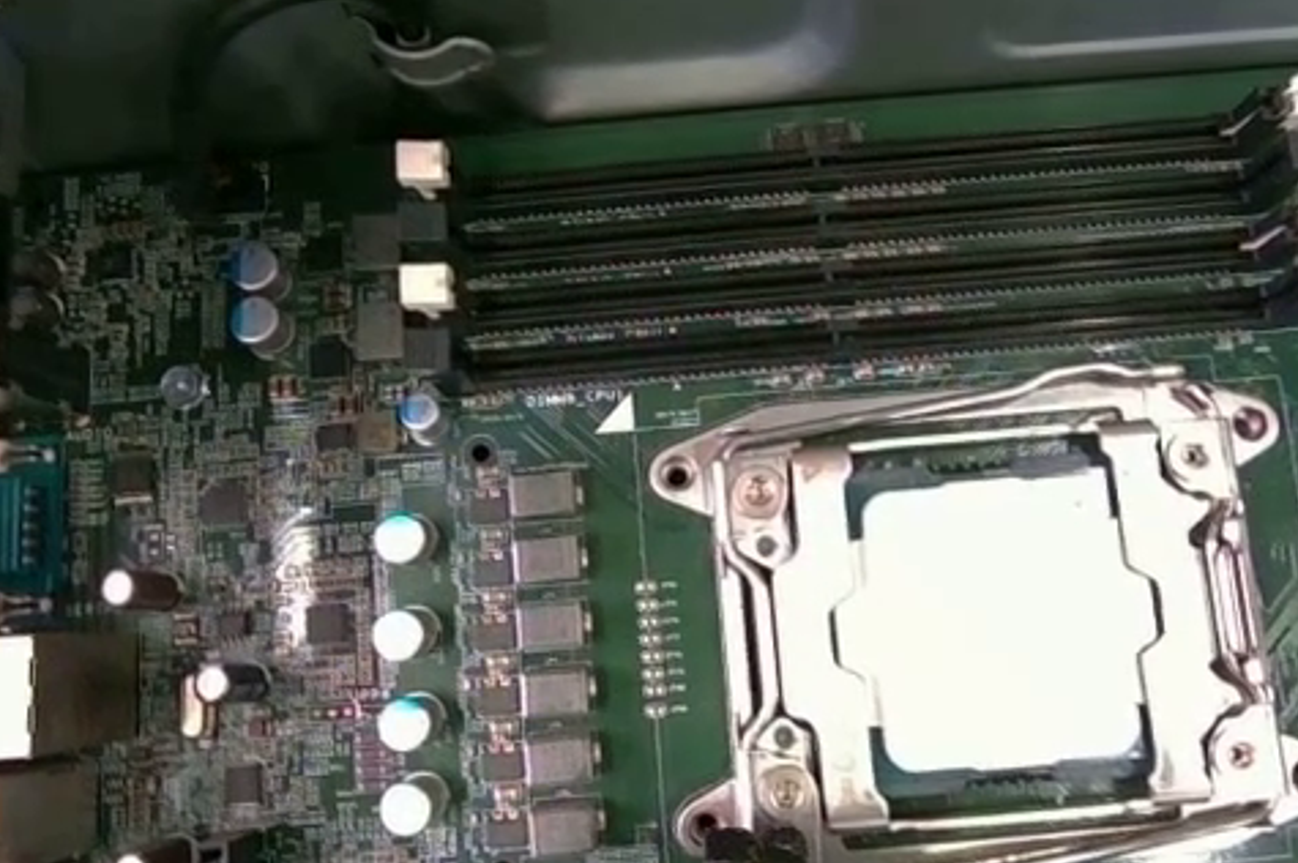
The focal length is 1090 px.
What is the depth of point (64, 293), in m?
0.19
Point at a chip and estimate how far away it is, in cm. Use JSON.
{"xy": [1009, 615], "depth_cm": 16.5}
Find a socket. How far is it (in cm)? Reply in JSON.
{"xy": [1173, 766], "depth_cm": 16.2}
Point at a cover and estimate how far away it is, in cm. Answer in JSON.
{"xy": [810, 604], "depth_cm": 16.8}
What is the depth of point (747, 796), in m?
0.17
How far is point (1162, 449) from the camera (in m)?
0.17
